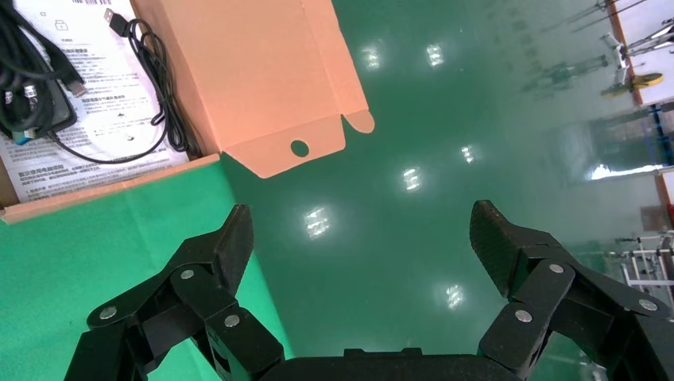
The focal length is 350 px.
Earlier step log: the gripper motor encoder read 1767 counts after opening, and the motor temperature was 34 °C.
hey which is further back, the surface at 133,44 or the surface at 509,254
Reply in plain English. The surface at 133,44.
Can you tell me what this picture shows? A black two-fingered gripper is open above a shiny green floor and a brighter green surface, with an open cardboard box holding black cables and a printed sheet at the upper left.
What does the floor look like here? Shiny, dark green and reflective
distance the surface at 550,302 and the white printed sheet near 103,94
Answer in cm. Round it. Reply in plain English. About 41 cm apart.
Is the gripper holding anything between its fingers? No, there is nothing between its fingers.
How far does the white printed sheet near 103,94 lie from the point of view of this shot in cm? Round it. Reply in plain English. 34 cm.
Which one's further back, the surface at 550,302 or the surface at 148,75? Reply in plain English. That's the surface at 148,75.
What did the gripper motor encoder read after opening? The encoder read 1767 counts.
